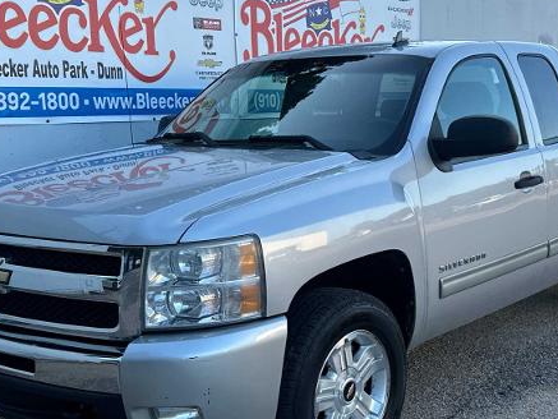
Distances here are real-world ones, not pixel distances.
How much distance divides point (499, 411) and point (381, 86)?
1.80m

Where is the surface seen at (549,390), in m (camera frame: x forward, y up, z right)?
(4.48, -1.01, 1.51)

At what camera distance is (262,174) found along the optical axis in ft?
11.2

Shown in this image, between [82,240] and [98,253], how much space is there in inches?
3.5

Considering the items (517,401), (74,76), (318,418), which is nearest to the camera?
(318,418)

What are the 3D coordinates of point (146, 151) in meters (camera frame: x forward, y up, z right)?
(4.31, 0.30, -0.69)

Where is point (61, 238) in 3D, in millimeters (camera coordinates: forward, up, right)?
(2981, -104, -780)

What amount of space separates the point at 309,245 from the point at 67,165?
4.93 feet

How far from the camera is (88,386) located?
2882mm

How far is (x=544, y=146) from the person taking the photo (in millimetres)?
4698

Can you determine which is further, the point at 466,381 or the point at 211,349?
the point at 466,381

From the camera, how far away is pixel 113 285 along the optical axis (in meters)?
2.87

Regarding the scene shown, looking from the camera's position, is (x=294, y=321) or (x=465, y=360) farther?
(x=465, y=360)

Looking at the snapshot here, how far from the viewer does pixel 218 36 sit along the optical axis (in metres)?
6.50

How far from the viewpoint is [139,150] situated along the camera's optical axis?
4412 mm

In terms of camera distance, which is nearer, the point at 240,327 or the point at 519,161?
the point at 240,327

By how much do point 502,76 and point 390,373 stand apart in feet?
6.60

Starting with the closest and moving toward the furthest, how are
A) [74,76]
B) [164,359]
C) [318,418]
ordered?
[164,359] → [318,418] → [74,76]

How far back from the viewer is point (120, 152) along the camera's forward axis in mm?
4368

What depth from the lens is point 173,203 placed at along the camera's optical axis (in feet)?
9.95

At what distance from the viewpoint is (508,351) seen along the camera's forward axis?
5170mm

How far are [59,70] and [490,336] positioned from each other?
3.40m

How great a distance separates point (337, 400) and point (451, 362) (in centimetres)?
181
